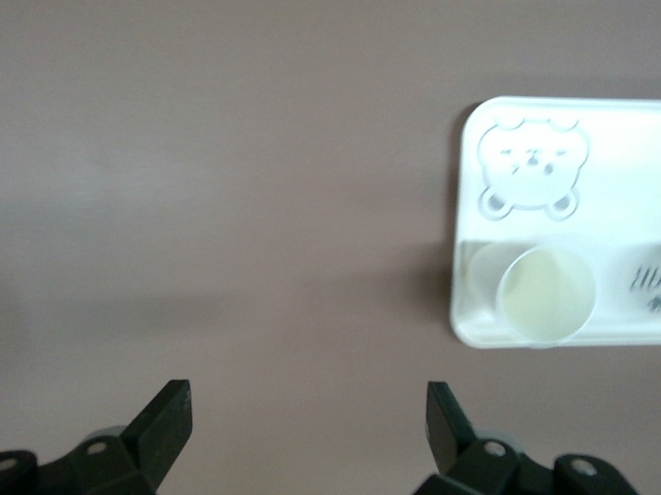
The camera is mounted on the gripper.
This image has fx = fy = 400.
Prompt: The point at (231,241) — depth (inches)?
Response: 13.7 in

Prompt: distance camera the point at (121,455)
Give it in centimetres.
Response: 10.5 cm

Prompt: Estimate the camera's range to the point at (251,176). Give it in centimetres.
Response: 34.1 cm

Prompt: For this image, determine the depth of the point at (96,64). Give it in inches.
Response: 12.6 in

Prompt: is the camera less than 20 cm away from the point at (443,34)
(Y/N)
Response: N

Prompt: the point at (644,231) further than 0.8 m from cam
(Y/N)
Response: N

